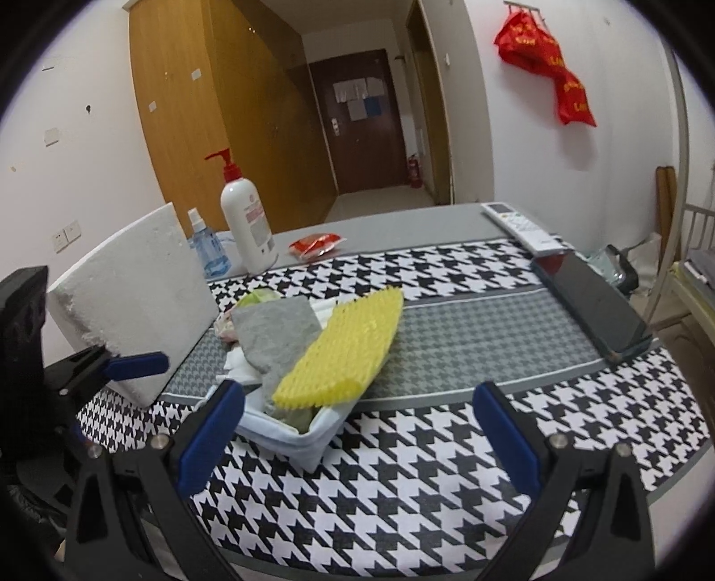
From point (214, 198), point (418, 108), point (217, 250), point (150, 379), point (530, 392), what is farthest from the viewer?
point (418, 108)

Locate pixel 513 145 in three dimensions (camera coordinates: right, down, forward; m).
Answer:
(0.715, -0.729, 0.954)

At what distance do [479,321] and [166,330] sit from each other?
0.320 m

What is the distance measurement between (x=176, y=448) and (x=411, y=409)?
6.01 inches

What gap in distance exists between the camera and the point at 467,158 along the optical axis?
1378 mm

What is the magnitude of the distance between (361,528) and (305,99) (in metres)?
3.459

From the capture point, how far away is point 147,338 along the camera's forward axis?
0.719 ft

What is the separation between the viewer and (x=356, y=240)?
1.394ft

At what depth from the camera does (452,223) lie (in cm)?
41.7

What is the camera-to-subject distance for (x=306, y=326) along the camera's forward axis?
23.1cm

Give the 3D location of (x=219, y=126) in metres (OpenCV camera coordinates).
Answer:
(-0.727, -0.926, 1.071)

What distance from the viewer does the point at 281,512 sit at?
0.130 metres

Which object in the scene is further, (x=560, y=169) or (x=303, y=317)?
(x=560, y=169)

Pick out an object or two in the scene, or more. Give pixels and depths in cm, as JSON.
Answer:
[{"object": "remote control", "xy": [518, 226], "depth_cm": 33.0}, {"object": "phone", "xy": [590, 304], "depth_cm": 19.6}, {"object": "foam slab", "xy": [133, 295], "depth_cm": 20.4}, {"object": "red packet", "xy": [314, 245], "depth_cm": 38.3}, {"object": "houndstooth cloth", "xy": [402, 469], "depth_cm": 14.4}, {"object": "spray bottle", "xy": [207, 250], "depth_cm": 41.9}]

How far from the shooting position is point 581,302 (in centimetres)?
20.1

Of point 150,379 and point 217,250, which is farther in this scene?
point 217,250

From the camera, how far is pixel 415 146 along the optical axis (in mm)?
3230

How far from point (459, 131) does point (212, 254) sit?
1635 millimetres
